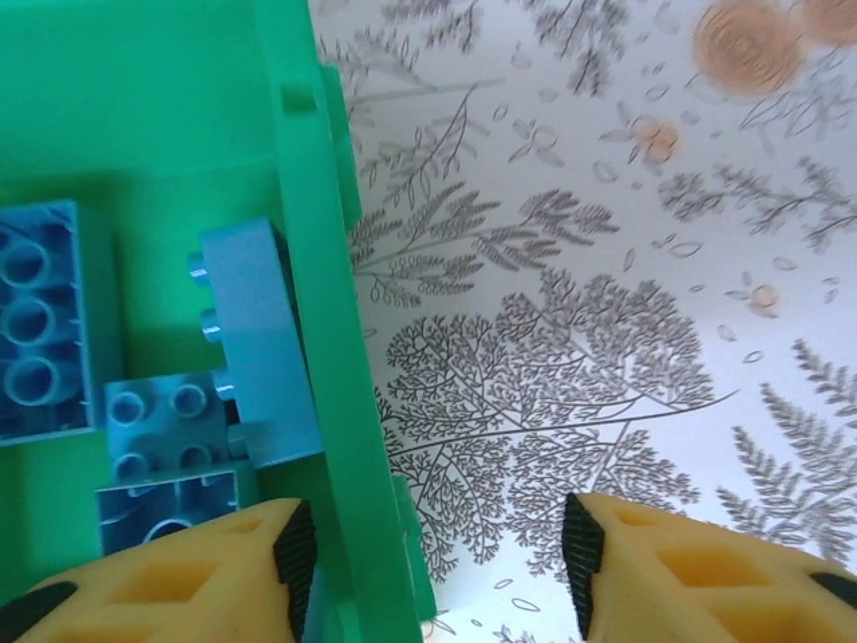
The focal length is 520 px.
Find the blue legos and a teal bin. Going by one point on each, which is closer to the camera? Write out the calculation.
Blue legos: at (168, 415), depth ≈ 14.0 cm
Teal bin: at (322, 268), depth ≈ 8.9 cm
Depths: 8.9 < 14.0
Closer: teal bin
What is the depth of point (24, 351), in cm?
14.0
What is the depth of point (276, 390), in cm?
13.5
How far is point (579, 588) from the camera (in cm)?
8.6
